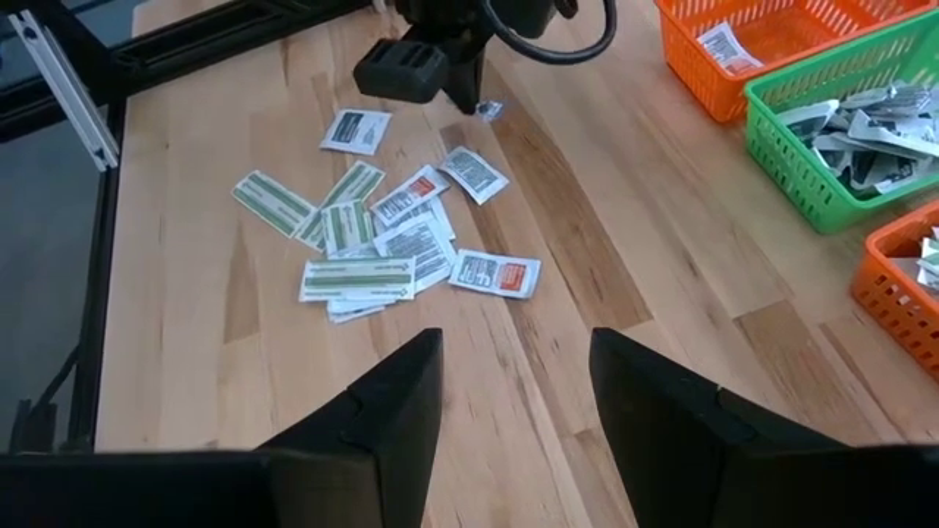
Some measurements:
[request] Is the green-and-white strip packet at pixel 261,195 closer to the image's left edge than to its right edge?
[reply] yes
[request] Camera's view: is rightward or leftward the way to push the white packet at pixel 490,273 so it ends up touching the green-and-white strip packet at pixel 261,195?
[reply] leftward
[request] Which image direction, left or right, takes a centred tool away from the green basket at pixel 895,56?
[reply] left
